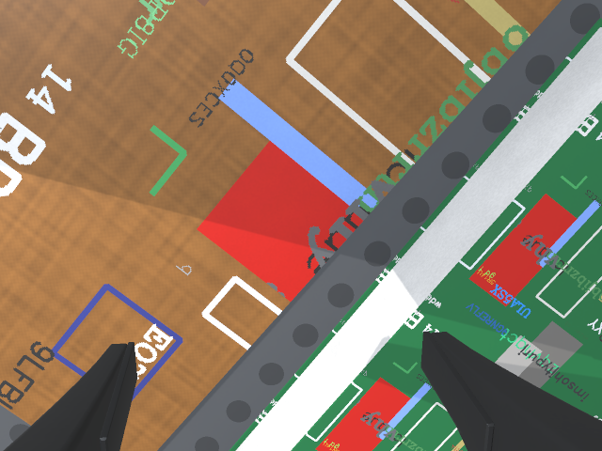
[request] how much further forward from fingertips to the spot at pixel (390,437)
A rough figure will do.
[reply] roughly 3 centimeters
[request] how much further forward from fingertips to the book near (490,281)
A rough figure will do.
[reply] roughly 3 centimeters
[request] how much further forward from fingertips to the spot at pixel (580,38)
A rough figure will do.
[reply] roughly 7 centimeters
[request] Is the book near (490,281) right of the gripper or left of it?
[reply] right
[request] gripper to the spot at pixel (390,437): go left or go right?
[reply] right
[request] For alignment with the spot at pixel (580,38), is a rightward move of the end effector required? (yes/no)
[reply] yes
